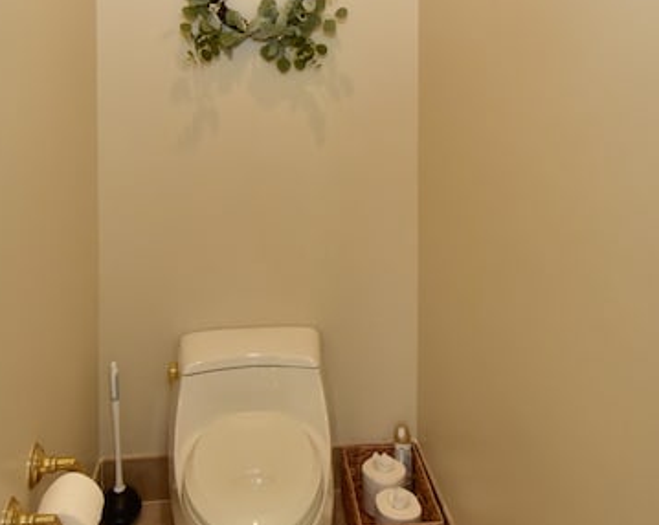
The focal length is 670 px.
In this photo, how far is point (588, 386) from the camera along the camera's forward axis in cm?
114

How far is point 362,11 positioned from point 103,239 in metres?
1.12

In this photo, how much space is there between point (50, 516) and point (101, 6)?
1562 millimetres

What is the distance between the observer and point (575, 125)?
1.15 metres

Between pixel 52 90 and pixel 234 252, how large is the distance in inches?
32.2

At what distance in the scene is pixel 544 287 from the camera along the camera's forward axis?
4.26 feet

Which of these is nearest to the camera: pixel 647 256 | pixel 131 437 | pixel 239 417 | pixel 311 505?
pixel 647 256

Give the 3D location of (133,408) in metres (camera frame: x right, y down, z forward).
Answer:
(-0.65, 0.48, 2.29)

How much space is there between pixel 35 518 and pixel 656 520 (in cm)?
92

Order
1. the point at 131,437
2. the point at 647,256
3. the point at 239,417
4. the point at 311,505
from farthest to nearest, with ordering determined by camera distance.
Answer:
the point at 131,437
the point at 239,417
the point at 311,505
the point at 647,256

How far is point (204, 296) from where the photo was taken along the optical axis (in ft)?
7.31

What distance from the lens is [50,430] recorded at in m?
1.62

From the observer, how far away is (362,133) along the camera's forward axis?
86.6 inches

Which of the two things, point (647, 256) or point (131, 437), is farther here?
point (131, 437)

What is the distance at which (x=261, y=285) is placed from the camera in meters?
2.24

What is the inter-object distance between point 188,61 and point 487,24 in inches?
39.4

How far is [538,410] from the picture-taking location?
1.35 m

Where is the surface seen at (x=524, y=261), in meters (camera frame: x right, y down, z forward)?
(0.40, 0.00, 1.39)

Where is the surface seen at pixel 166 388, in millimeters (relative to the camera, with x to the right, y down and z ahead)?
(-544, 414, 2287)

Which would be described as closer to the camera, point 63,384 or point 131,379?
point 63,384

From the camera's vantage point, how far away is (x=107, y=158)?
2.13m

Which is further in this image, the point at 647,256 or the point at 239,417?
the point at 239,417

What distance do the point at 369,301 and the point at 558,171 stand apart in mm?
1154
